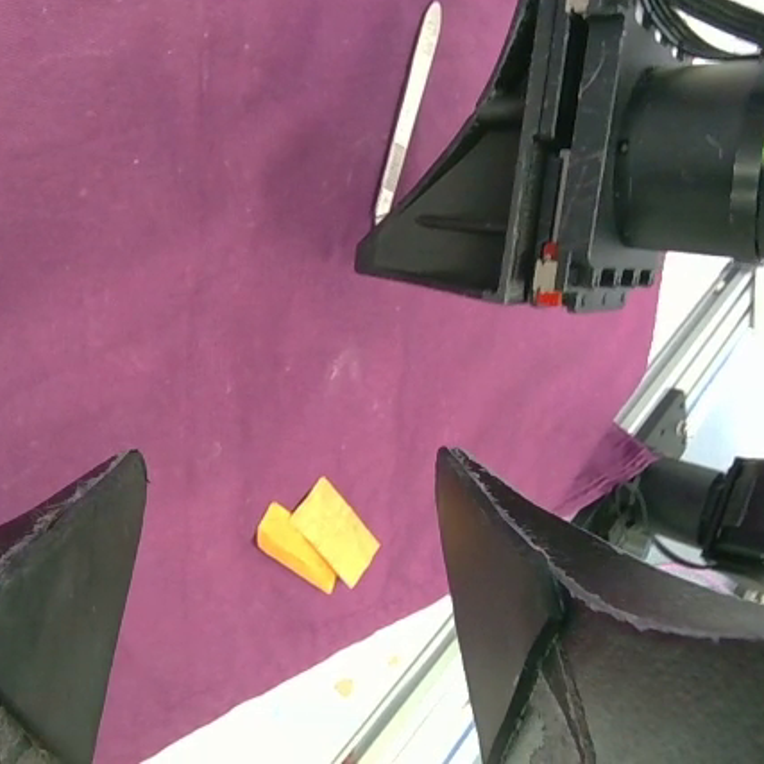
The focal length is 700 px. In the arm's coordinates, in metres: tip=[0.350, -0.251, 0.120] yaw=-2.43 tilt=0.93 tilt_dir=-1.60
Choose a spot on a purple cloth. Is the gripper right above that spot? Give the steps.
Purple cloth: pixel (65, 145)
Spot straight below the gripper: (81, 364)
Gap right in the picture ≈ -0.002 m
Gap up in the picture ≈ 0.068 m
Picture right, in the arm's axes = (cos(yaw), sin(yaw)) = (cos(-2.43), sin(-2.43)) = (-0.757, -0.653)
Picture up, in the arm's axes = (-sin(yaw), cos(yaw)) = (0.653, -0.757)
Move = gap right × picture right + gap up × picture up = -0.002 × (-0.757, -0.653) + 0.068 × (0.653, -0.757) = (0.046, -0.050) m
Goal = tip + move = (0.350, -0.251) + (0.046, -0.050) = (0.396, -0.301) m
Length of the move = √(0.046² + (-0.050)²) = 0.068 m
Lined up (within 0.02 m)? 0.068 ≥ 0.02, so no
